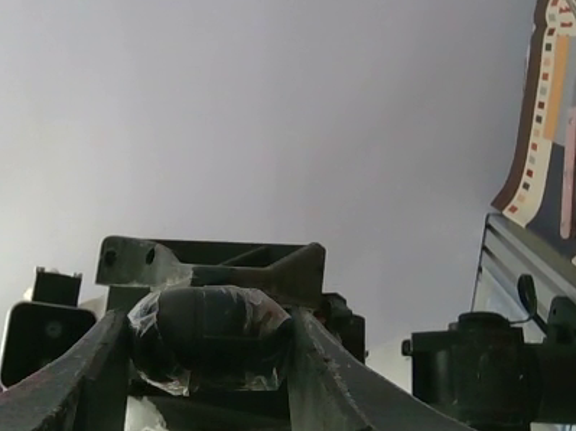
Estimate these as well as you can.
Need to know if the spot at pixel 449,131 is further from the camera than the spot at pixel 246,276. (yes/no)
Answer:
Yes.
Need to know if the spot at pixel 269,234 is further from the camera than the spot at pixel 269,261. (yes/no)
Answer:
Yes.
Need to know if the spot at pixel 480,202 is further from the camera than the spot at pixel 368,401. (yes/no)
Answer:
Yes.
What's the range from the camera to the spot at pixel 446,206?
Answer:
Approximately 72.5 cm.
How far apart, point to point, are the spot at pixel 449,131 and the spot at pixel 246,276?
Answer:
Approximately 58.0 cm.
